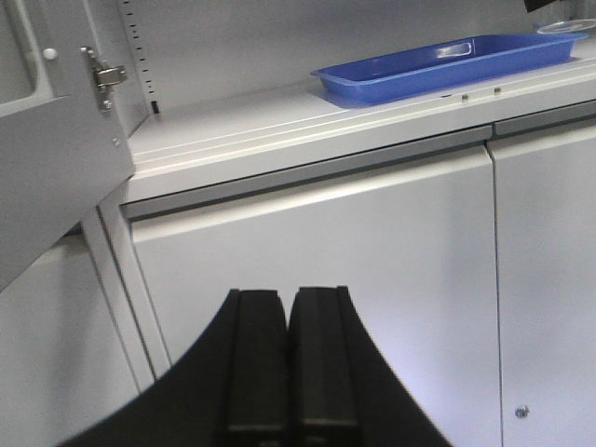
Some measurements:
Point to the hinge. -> (104, 76)
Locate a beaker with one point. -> not in this picture
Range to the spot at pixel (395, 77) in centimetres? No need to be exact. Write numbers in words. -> fifty-six centimetres
